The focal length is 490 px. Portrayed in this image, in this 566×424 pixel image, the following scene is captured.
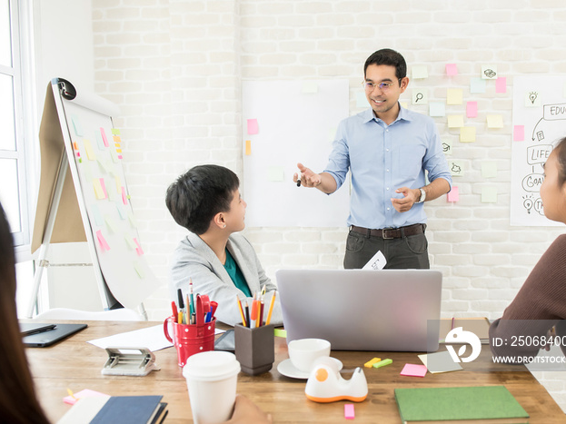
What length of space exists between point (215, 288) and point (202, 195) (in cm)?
38

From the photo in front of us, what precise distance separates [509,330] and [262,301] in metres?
0.61

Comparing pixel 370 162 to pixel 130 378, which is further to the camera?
pixel 370 162

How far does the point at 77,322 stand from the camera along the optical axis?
5.38 ft

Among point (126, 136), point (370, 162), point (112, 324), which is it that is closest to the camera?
point (112, 324)

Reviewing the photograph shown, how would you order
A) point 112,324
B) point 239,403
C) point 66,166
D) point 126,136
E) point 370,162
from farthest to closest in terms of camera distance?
point 126,136
point 370,162
point 66,166
point 112,324
point 239,403

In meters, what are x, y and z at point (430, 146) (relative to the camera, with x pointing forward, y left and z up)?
(2.83, -0.86, 0.38)

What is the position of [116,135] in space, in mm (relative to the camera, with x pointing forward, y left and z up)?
(2630, 901, 413)

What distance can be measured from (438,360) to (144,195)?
2621 mm

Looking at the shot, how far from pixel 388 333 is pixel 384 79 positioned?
1.78 meters

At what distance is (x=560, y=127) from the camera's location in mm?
3104

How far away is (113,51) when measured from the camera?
3.37 metres

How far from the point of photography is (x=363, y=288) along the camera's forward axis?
46.2 inches

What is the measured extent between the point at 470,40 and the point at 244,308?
2719 millimetres

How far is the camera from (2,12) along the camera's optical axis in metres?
2.69

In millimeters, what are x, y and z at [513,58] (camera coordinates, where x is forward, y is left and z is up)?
(3114, -1482, 986)

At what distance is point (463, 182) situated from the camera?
3182mm

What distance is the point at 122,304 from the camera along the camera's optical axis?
6.97 ft

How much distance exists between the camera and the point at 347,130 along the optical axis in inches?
114

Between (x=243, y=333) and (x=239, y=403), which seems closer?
(x=239, y=403)

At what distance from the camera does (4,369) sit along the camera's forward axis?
0.50m

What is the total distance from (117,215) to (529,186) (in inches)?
99.9

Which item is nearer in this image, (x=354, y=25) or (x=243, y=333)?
(x=243, y=333)
